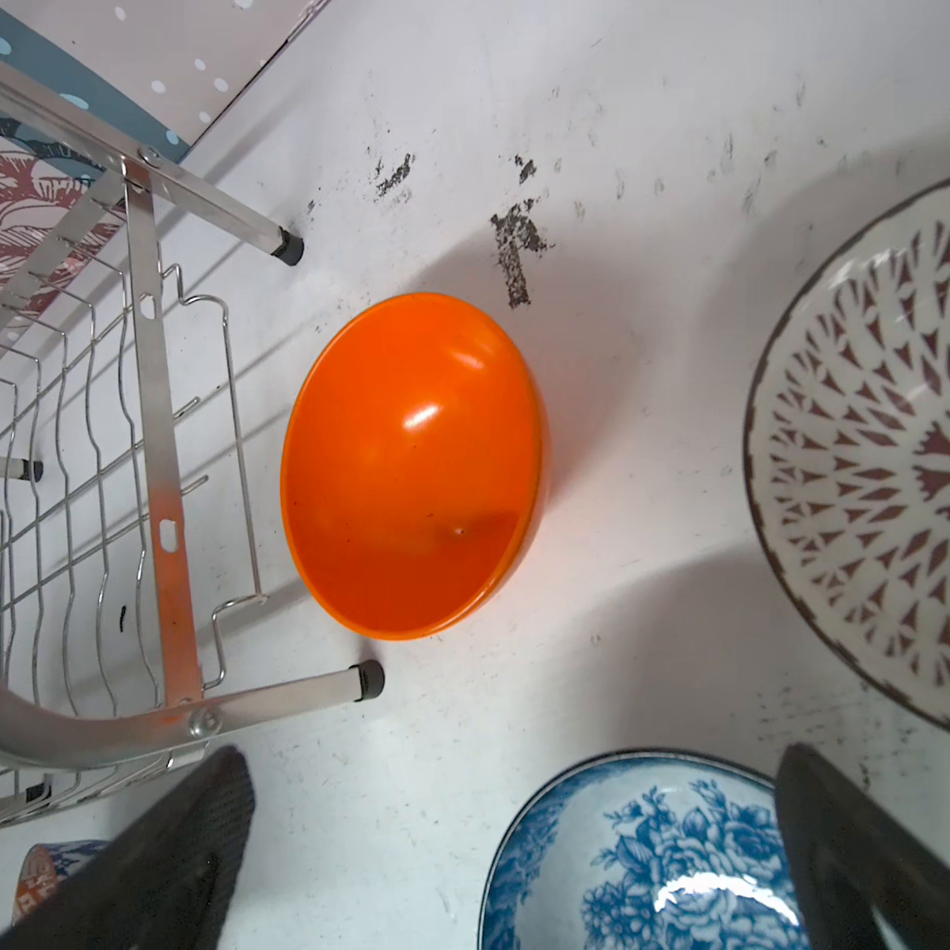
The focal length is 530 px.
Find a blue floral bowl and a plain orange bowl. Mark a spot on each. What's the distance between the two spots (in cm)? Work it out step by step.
Blue floral bowl: pixel (644, 856), depth ≈ 17.2 cm
Plain orange bowl: pixel (412, 466), depth ≈ 22.3 cm
Difference across the image ≈ 14.5 cm
Depth difference = 22.3 − 17.2 = 5.1 cm
Straight-line distance = √(difference across the image² + depth difference²) = √(14.5² + 5.1²) = 15.4 cm
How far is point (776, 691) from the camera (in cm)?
17.2
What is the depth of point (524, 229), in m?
0.239
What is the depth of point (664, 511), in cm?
19.5
